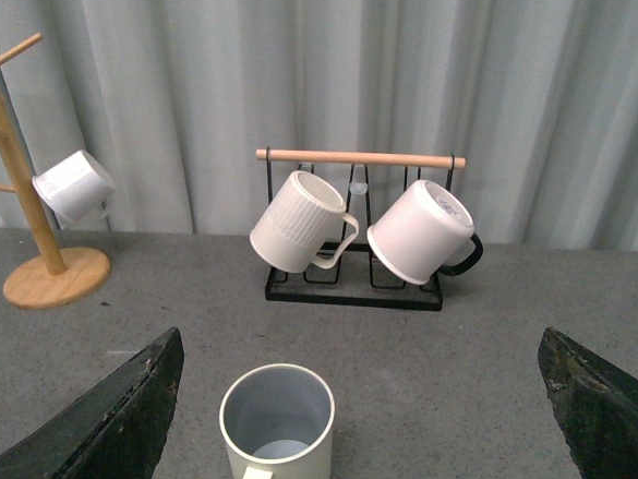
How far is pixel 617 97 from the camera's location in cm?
56.7

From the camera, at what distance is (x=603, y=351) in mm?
478

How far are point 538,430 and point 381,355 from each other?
163mm

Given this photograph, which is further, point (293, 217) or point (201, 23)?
point (201, 23)

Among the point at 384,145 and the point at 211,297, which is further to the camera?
the point at 384,145

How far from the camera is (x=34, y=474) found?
59mm

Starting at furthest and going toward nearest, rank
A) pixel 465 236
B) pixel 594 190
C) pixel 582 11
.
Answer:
pixel 594 190
pixel 582 11
pixel 465 236

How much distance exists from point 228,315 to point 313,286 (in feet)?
0.383

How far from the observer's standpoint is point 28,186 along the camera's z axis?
1.685 ft

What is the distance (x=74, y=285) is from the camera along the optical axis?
0.568 metres

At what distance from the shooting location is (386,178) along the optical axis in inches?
22.69

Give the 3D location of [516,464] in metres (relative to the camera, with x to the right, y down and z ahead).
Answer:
(0.167, 0.190, 0.364)

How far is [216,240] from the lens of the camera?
2.248 ft

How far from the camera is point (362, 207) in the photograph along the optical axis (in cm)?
54.2

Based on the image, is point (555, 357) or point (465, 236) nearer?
point (555, 357)

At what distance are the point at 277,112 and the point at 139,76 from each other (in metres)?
0.185

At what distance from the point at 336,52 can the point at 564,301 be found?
0.436 metres

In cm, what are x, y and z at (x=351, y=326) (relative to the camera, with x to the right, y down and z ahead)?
(3.8, 10.3, 51.3)

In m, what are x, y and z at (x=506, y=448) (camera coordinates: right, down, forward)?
(0.164, 0.183, 0.377)

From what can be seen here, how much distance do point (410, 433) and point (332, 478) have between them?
8.3 centimetres

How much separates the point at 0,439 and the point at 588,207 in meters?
0.770

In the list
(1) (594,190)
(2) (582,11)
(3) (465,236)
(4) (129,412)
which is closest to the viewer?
(4) (129,412)

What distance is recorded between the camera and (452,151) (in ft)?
2.085
